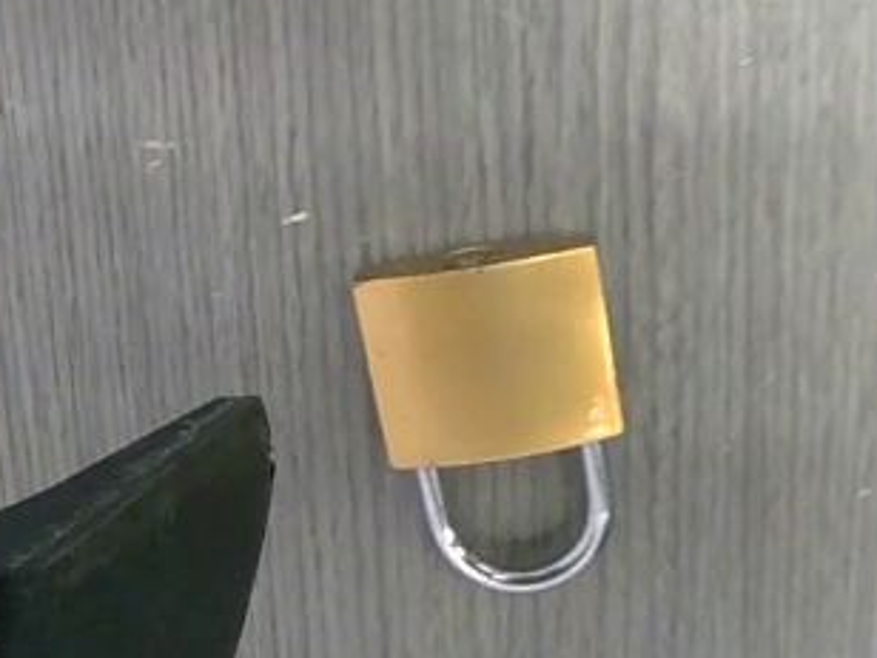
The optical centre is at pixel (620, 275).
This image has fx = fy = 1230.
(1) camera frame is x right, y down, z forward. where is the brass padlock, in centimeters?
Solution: (-1.9, 1.2, 18.2)
